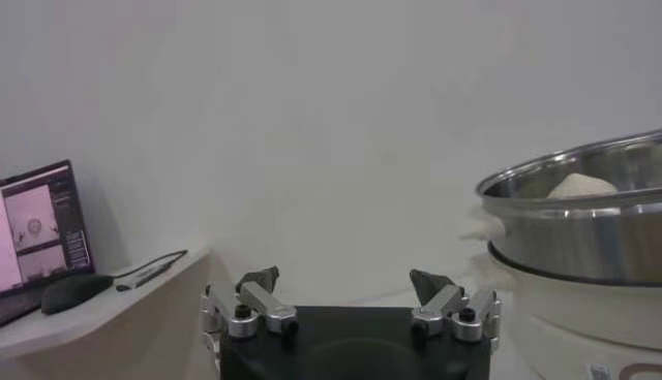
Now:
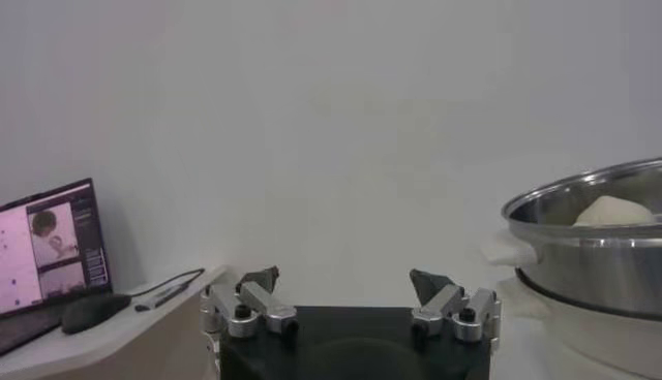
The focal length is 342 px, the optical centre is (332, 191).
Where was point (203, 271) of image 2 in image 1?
[186, 252]
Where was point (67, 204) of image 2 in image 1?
[45, 187]
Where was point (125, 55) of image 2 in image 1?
[101, 33]
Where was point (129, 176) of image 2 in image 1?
[109, 158]
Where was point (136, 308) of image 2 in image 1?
[117, 288]
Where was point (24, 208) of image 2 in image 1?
[0, 191]
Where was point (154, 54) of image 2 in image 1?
[132, 32]
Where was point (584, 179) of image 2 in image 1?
[555, 158]
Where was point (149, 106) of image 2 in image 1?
[128, 87]
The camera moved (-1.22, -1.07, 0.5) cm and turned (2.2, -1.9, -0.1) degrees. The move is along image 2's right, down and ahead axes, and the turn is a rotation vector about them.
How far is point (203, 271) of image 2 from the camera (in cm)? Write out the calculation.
Same point in image 1: (186, 252)
Lens distortion: small
With the camera's turn undone = (186, 252) rotated by (-2.2, 1.9, 0.1) degrees = (198, 264)
Disparity in y = 264 - 271 = -7 px, too small to triangulate
Depth ≈ 68.7 cm
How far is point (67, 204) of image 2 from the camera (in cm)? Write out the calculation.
Same point in image 1: (45, 187)
Lens distortion: small
With the camera's turn undone = (45, 187) rotated by (-2.2, 1.9, 0.1) degrees = (64, 200)
Disparity in y = 200 - 204 = -4 px, too small to triangulate
Depth ≈ 72.4 cm
